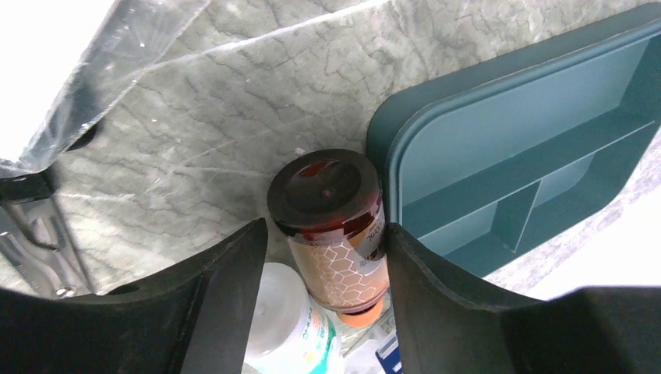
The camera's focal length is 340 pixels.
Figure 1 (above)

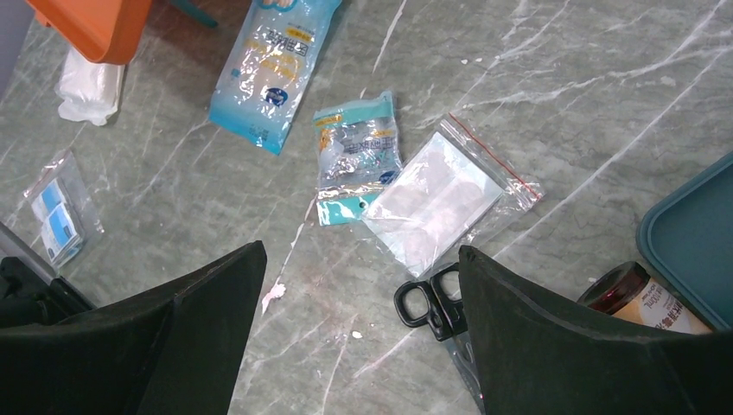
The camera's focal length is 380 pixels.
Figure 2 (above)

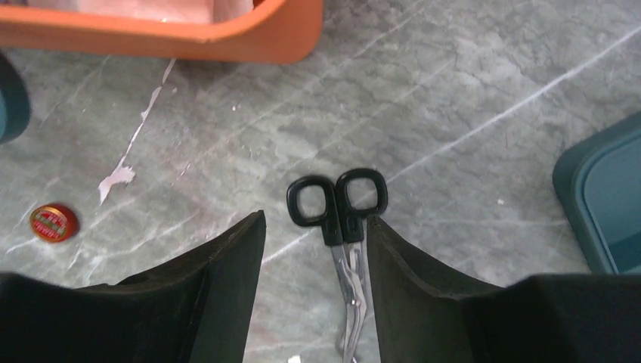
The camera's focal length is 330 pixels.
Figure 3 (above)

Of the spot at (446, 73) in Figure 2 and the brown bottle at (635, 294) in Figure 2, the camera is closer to the brown bottle at (635, 294) in Figure 2.
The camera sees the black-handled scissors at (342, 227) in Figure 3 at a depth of 20.9 centimeters.
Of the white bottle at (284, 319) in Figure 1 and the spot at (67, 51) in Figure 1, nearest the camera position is the spot at (67, 51) in Figure 1.
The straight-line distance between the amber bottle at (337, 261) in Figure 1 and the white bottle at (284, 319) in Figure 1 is 4.2 centimeters.
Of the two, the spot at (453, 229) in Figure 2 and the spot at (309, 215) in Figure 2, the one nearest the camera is the spot at (453, 229) in Figure 2.
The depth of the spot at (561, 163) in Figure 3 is 19.2 centimeters.
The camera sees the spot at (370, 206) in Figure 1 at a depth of 12.1 centimeters.
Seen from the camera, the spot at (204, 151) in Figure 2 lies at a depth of 36.8 centimeters.
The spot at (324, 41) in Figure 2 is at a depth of 33.3 centimeters.
